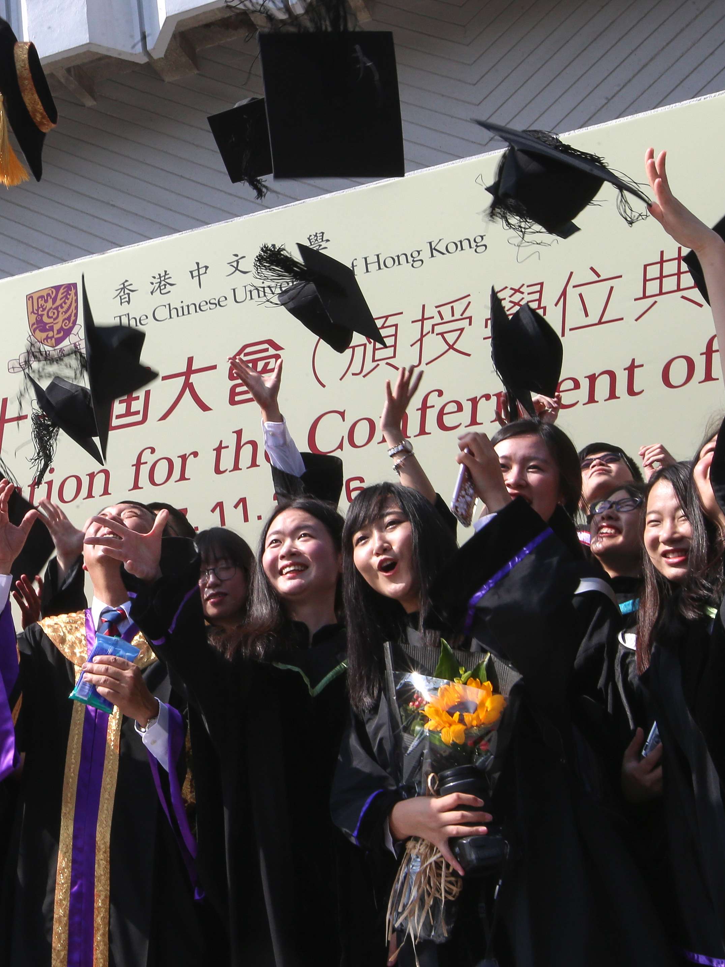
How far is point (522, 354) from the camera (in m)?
3.79
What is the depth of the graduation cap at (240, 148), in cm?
390.0
